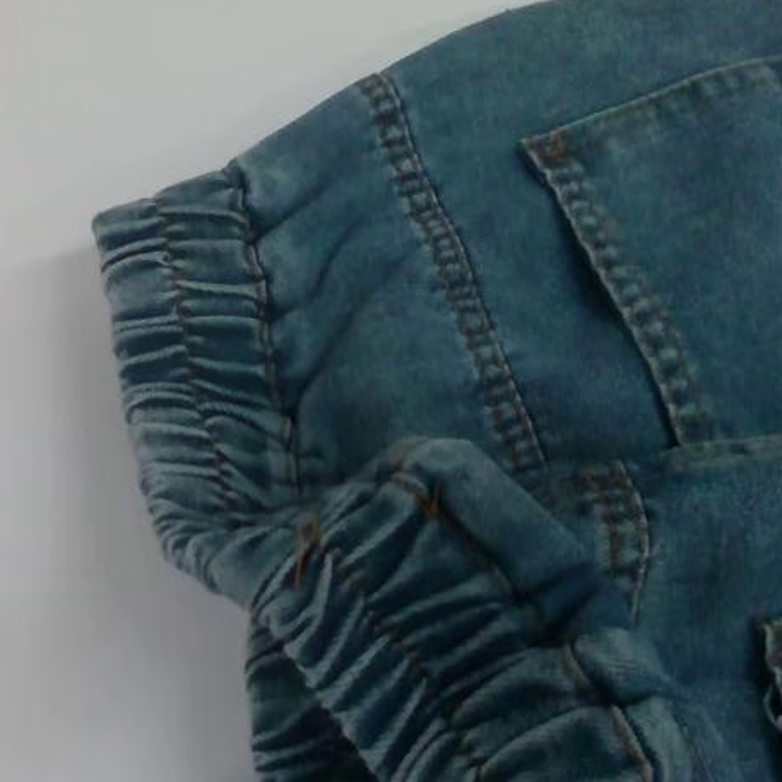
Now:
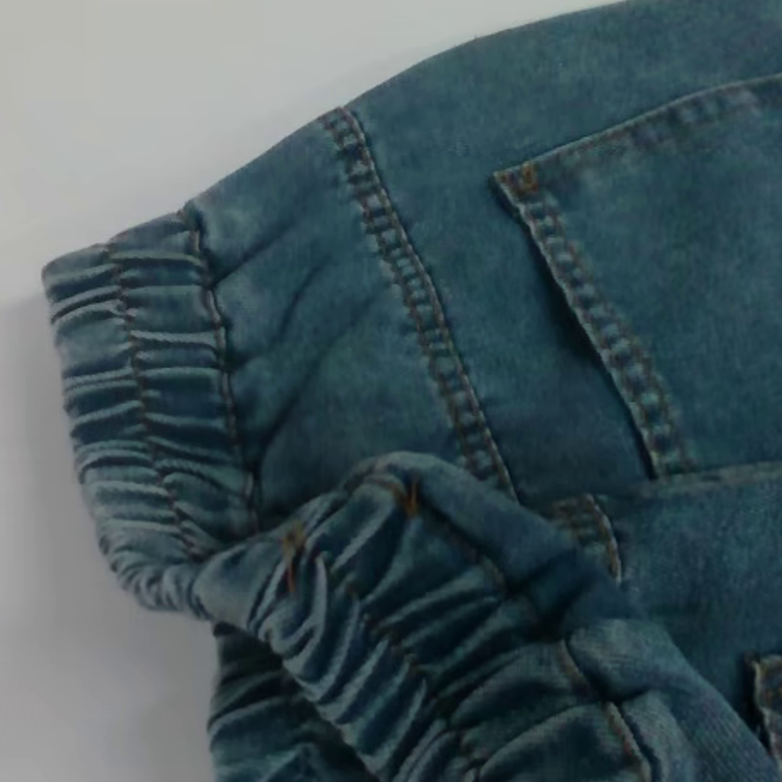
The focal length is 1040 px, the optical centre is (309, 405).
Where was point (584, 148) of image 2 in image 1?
[609, 118]
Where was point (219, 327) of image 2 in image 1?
[261, 280]
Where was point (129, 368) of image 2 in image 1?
[175, 315]
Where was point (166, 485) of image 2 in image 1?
[208, 427]
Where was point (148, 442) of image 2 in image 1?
[192, 385]
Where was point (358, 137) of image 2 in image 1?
[393, 103]
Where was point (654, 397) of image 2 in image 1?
[672, 353]
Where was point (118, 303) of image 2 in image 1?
[165, 254]
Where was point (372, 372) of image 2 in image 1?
[403, 325]
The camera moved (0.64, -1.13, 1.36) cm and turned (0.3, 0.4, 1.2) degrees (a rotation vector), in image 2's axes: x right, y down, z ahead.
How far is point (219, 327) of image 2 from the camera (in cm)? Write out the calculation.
Match in image 1: (261, 280)
Lens distortion: small
With the camera's turn undone = (261, 280) rotated by (-0.3, -0.4, -1.2) degrees = (251, 287)
Disparity in y = 287 - 327 = -40 px
Pixels from centre = 287 - 405 = -118 px
Depth = (focal length · move down - pixels from centre · move ahead) / disparity = (1040 · (-1.13) - (-118) · 1.36) / (-40) = (-1175.2 - (-160.48)) / (-40) = -1014.72 / (-40) = 25.4 cm
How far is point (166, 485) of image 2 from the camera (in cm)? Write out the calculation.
Match in image 1: (208, 427)
Lens distortion: small
With the camera's turn undone = (208, 427) rotated by (-0.3, -0.4, -1.2) degrees = (201, 435)
Disparity in y = 435 - 485 = -50 px
Pixels from centre = 435 - 405 = 30 px
Depth = (focal length · move down - pixels from centre · move ahead) / disparity = (1040 · (-1.13) - 30 · 1.36) / (-50) = (-1175.2 - 40.8) / (-50) = -1216 / (-50) = 24.3 cm
